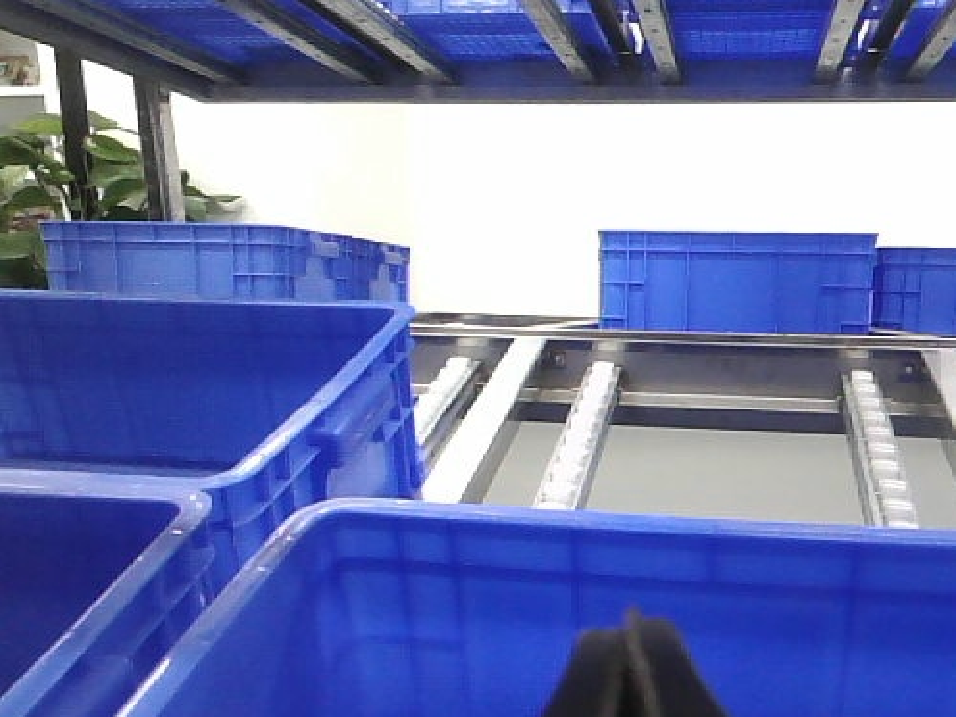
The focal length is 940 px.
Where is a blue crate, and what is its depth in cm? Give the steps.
Position in the image: (666, 281)
Opposite edges: (600, 280), (871, 283)
Apparent size = sqrt((871 - 600)^2 + (283 - 280)^2) = 271 px
True size ≈ 41.6 cm
Depth = focal length * true size / apparent size = 940 * 41.6 / 271 = 144.3 cm
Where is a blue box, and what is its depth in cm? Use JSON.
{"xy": [941, 291], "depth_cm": 176.2}
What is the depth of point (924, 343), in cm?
111.8
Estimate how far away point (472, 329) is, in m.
1.170
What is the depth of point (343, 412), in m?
0.641
